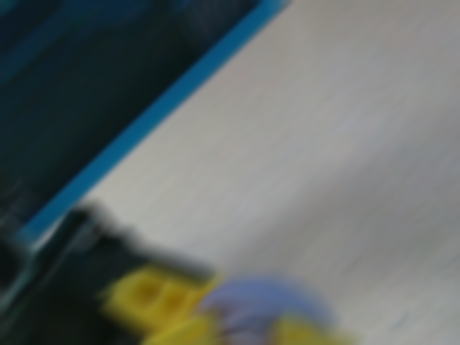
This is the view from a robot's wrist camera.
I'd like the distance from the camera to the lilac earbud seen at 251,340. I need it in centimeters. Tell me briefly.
Somewhere near 8.2 centimeters.
